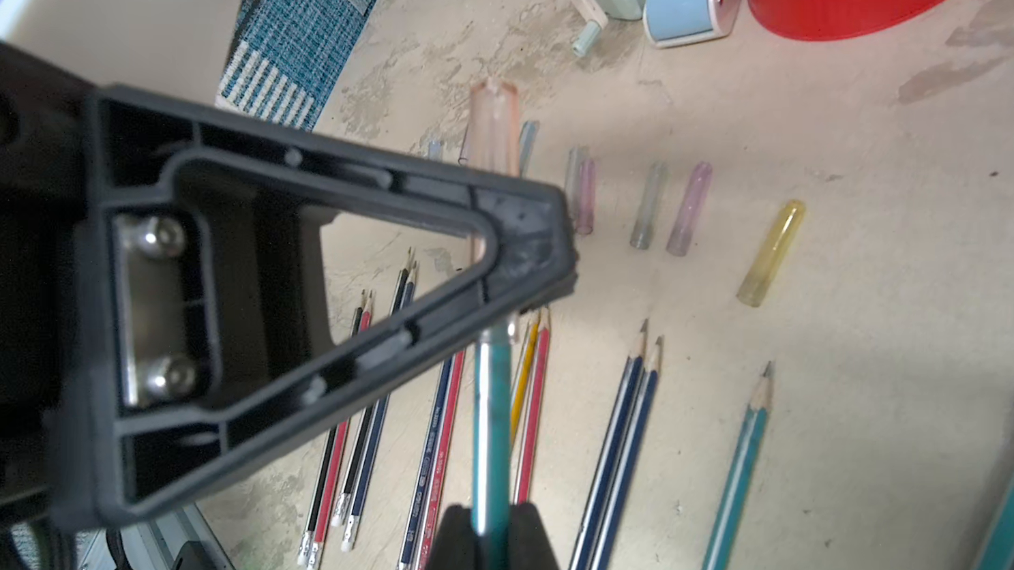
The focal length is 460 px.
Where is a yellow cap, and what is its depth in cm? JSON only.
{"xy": [771, 254], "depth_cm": 20.7}
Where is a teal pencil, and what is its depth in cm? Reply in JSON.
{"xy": [491, 411], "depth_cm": 8.5}
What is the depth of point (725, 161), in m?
0.240
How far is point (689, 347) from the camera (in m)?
0.216
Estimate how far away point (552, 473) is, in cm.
23.1
